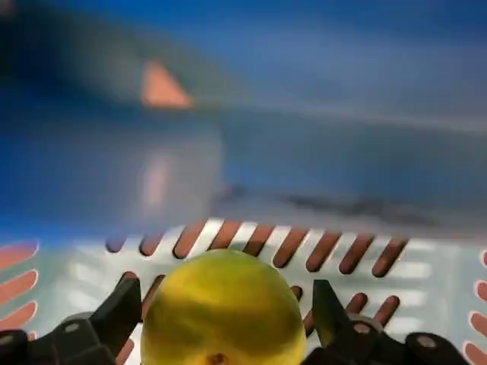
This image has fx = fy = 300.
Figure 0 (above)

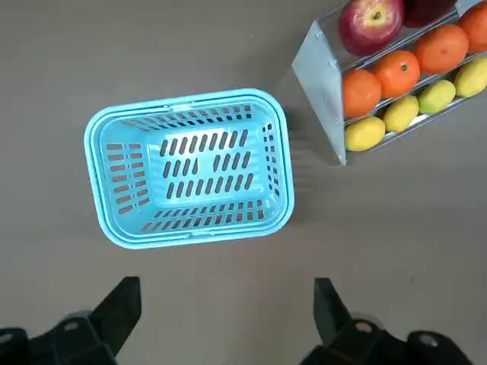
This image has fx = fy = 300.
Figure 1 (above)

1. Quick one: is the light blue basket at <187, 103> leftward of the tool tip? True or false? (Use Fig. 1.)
true
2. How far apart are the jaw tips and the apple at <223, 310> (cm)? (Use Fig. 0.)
about 3.1 centimetres
